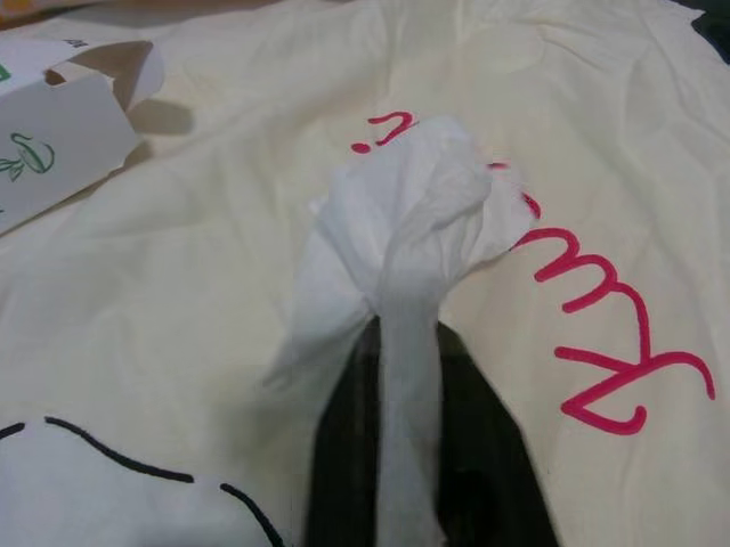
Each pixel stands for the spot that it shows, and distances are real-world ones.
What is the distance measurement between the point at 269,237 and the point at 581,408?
101mm

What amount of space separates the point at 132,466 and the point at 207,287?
0.048m

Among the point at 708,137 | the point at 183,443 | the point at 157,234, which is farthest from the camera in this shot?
the point at 708,137

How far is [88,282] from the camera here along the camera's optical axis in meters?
0.125

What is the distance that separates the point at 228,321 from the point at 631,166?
14.9 centimetres

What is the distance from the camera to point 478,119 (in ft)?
0.578

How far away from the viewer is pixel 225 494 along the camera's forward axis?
0.107 meters

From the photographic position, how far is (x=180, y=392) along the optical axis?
0.117 metres

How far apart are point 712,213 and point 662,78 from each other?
0.069 meters

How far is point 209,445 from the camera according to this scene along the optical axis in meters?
0.112

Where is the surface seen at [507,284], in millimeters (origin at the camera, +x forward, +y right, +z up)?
(137, 43, -3)

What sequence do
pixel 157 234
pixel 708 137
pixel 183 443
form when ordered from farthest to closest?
pixel 708 137, pixel 157 234, pixel 183 443

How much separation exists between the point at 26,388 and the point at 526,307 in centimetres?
13.3

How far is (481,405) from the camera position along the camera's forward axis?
0.074 metres

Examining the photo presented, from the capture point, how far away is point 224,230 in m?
0.140

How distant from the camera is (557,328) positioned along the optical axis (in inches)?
5.22

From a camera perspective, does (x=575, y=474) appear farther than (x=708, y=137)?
No

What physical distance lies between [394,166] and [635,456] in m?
0.099

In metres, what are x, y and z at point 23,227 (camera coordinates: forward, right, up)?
(0.126, -0.094, 0.013)

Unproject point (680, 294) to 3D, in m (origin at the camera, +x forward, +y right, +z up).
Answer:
(0.141, 0.098, -0.006)

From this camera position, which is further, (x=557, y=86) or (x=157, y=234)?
(x=557, y=86)

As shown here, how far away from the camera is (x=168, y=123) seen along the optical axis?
0.489 ft
